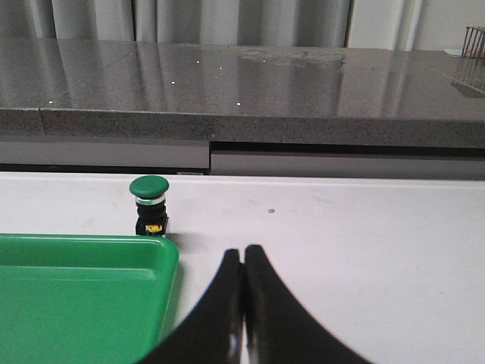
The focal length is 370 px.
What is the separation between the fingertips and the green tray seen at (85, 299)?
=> 277 mm
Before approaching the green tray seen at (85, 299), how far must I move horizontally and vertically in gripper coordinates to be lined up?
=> left by 144 mm and down by 155 mm
